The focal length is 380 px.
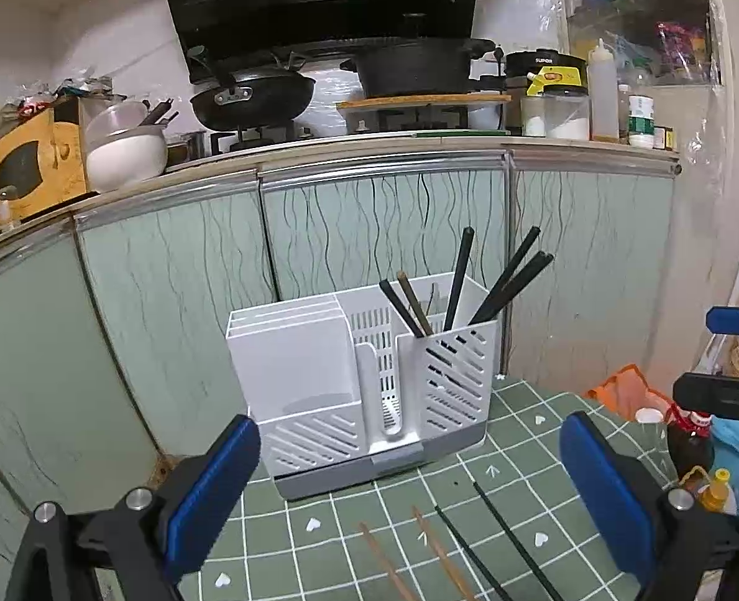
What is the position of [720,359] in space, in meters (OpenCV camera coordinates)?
(0.821, 0.132, 0.607)

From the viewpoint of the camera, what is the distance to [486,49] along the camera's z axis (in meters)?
0.752

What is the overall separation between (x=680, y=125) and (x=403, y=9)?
812mm

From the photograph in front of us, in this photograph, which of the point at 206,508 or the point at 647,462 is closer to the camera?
the point at 206,508

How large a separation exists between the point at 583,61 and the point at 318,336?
40.32 inches

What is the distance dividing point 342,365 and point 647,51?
1098mm

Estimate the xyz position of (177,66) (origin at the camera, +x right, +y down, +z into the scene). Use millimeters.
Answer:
(-676, -796, 1009)

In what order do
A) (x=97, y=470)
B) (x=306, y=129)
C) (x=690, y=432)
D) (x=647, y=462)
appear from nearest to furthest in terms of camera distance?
1. (x=647, y=462)
2. (x=690, y=432)
3. (x=97, y=470)
4. (x=306, y=129)

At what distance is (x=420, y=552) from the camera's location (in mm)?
286

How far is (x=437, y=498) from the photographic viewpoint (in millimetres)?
341

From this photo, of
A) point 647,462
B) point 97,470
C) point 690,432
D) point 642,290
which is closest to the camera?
point 647,462

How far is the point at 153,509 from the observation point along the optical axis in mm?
66

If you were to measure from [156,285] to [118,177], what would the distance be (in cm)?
23.9

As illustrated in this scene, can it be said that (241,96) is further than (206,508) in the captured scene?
Yes

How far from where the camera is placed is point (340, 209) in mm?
668

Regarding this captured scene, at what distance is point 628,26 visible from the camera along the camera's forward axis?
2.224 ft

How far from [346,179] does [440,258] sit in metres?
0.228

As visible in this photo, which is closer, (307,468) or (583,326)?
(307,468)

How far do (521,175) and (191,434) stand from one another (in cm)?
95.7

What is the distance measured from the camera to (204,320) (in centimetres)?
73.8

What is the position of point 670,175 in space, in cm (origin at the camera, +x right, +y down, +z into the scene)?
(67.0, -29.5, 63.1)

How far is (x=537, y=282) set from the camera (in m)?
0.715

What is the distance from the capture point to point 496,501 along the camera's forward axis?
0.326 meters
